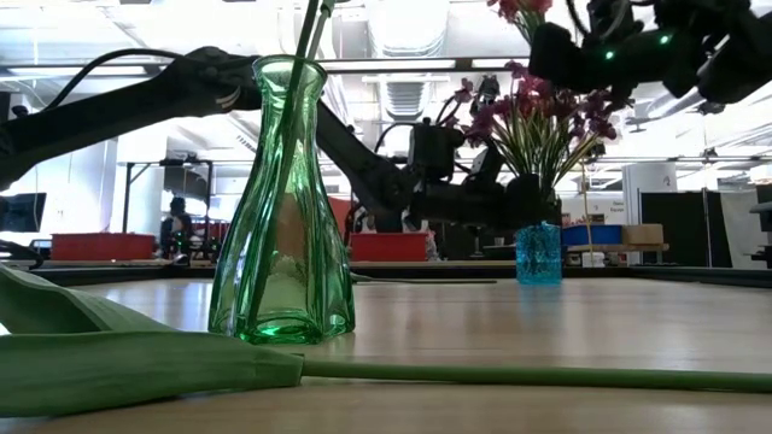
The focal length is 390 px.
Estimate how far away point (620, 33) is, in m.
0.456
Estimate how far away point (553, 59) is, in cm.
47.2
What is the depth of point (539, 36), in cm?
47.3
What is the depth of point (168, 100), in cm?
43.6
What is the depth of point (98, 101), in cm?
41.5
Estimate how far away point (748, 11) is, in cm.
37.7
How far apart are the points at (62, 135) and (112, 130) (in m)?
0.046
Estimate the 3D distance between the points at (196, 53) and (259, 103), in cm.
9.6
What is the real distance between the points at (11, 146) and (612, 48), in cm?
64.8
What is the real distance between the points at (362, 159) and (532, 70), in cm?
23.6
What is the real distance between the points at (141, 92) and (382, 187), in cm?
28.9
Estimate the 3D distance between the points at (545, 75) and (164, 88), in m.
0.444
